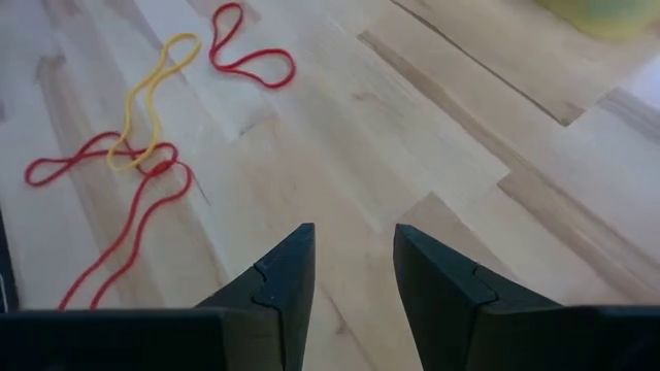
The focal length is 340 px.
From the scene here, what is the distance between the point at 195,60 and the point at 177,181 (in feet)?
0.388

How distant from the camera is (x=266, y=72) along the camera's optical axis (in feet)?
0.898

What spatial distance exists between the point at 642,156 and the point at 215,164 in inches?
10.60

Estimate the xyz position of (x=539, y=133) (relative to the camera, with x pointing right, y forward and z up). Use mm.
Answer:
(130, 207, 31)

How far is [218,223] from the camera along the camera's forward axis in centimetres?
23.0

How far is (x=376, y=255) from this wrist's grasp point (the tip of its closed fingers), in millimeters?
95

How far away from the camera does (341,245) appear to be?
0.206m

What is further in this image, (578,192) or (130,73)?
(130,73)

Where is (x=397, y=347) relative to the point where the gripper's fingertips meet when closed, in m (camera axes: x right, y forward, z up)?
(0.026, 0.069, -0.069)

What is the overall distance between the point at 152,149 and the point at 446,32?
0.244 meters

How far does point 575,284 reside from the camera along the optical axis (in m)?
0.172

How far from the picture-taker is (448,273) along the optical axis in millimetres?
73

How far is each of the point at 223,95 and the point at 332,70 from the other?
91 millimetres

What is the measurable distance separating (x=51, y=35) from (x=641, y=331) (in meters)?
0.498

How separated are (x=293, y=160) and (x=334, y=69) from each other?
3.18 inches

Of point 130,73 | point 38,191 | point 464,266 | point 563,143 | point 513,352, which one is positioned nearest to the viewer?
point 513,352

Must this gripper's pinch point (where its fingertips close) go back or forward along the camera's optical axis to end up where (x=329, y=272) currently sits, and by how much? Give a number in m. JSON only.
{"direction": "forward", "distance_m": 0.092}

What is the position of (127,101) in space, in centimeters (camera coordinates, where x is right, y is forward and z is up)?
(-17.8, 29.5, 7.3)

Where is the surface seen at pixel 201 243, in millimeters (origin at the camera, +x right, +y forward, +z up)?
(-86, 227, -40)

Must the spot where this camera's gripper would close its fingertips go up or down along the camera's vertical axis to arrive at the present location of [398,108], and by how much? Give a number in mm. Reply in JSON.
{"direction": "up", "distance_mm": 71}

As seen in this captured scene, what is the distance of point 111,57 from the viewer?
324 millimetres

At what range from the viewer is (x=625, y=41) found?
0.715 ft

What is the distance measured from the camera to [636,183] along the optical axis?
0.605 feet

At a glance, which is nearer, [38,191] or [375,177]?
[375,177]

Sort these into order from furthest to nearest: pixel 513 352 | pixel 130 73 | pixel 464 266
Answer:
pixel 130 73 → pixel 464 266 → pixel 513 352

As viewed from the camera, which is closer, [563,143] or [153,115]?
[563,143]

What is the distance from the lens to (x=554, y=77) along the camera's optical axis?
0.718 feet
